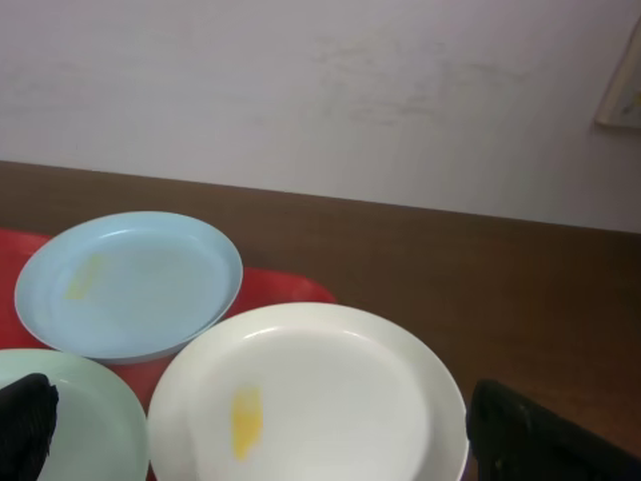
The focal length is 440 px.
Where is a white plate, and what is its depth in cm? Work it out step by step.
Pixel: (306, 394)
Opposite edges: (155, 392), (458, 392)
Apparent size = 458 − 155 = 303 px
Physical size ≈ 18.5 cm
Depth = focal length × physical size / apparent size = 440 × 18.5 / 303 = 26.9 cm
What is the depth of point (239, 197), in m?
0.599
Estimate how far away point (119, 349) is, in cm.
32.7
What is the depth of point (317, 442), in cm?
25.7
